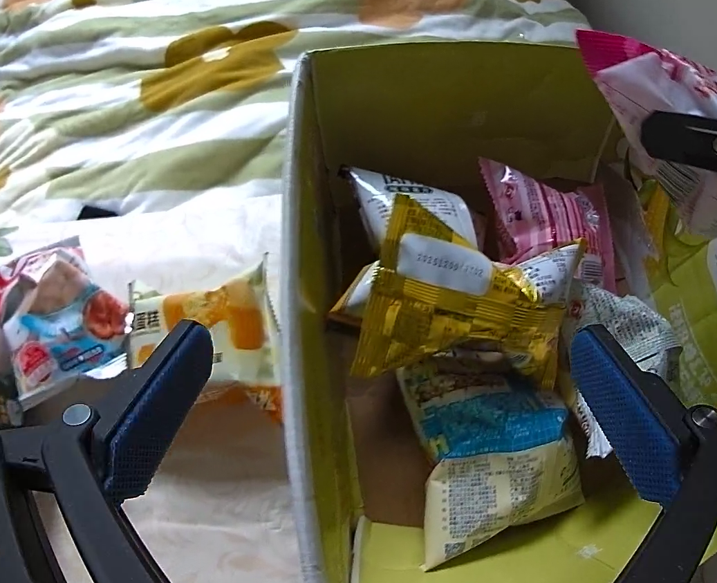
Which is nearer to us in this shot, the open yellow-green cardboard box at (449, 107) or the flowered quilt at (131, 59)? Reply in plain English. Looking at the open yellow-green cardboard box at (449, 107) and the flowered quilt at (131, 59), what sits nearer the lens is the open yellow-green cardboard box.
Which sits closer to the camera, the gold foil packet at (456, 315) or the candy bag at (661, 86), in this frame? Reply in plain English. Comparing how far the gold foil packet at (456, 315) and the candy bag at (661, 86) are from the camera, the nearer is the candy bag.
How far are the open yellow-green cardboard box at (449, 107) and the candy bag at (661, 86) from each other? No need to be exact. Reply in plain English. The straight-line distance between the open yellow-green cardboard box at (449, 107) and the candy bag at (661, 86) is 167 millimetres.
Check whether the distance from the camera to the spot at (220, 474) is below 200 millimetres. No.
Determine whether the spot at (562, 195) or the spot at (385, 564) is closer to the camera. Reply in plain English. Of the spot at (385, 564) and the spot at (562, 195), the one nearer the lens is the spot at (385, 564).
